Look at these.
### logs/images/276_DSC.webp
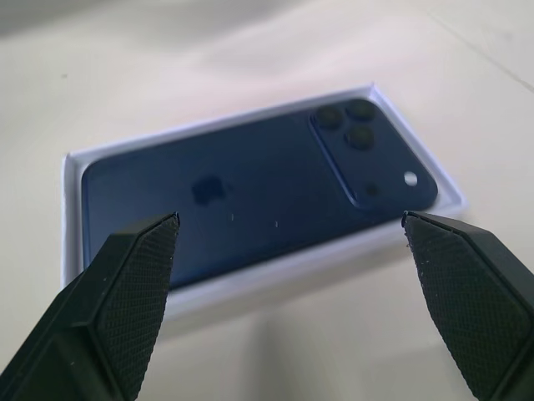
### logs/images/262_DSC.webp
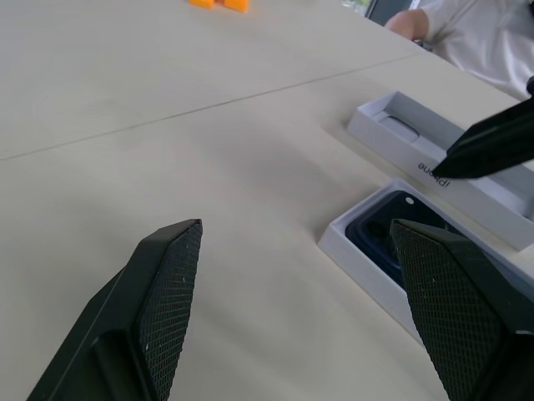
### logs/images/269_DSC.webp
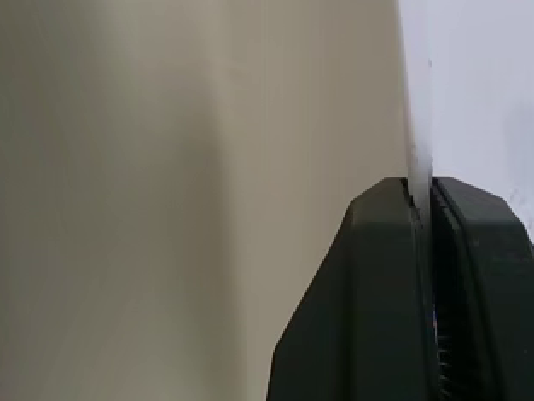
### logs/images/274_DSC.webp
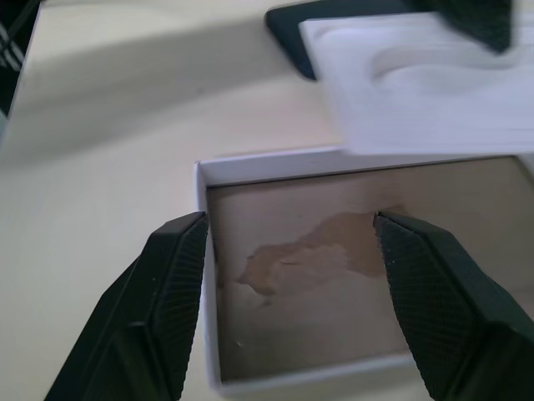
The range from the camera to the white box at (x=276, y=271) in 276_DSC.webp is 13.6 cm.
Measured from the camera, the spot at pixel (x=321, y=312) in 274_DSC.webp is 13.4 cm away.
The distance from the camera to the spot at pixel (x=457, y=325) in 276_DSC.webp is 7.5 cm.
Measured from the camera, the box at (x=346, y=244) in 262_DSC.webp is 18.6 cm away.
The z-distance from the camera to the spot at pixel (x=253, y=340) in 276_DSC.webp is 12.4 cm.
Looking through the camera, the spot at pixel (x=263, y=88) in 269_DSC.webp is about 15.2 cm away.
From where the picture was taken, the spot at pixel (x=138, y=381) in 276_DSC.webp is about 6.8 cm away.
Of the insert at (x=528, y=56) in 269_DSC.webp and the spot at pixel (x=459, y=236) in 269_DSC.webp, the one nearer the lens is the spot at pixel (x=459, y=236) in 269_DSC.webp.
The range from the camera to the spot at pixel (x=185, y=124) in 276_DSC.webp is 18.5 cm.
